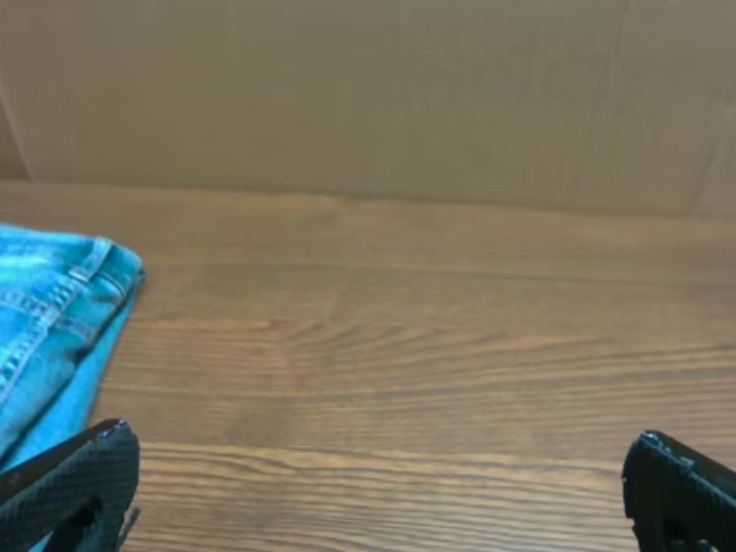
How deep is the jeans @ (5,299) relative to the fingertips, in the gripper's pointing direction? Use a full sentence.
In the pointing direction, the distance still to close between the jaws and the jeans @ (5,299) is 0.207m.

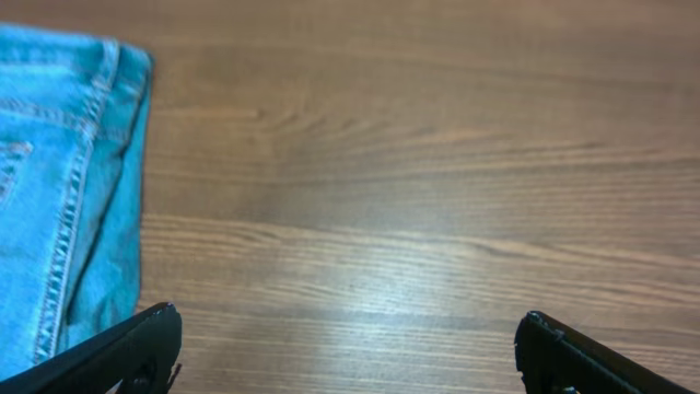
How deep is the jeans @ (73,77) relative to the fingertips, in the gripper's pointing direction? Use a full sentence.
In the pointing direction, the distance still to close between the jaws and the jeans @ (73,77) is 0.242m.

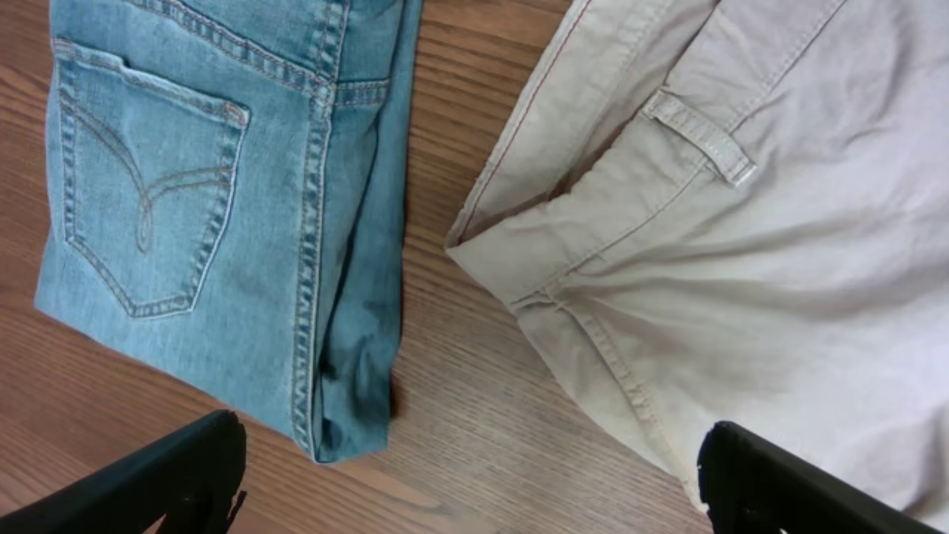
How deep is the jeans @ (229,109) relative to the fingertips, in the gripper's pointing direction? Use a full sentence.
In the pointing direction, the distance still to close between the jaws and the jeans @ (229,109) is 0.175m.

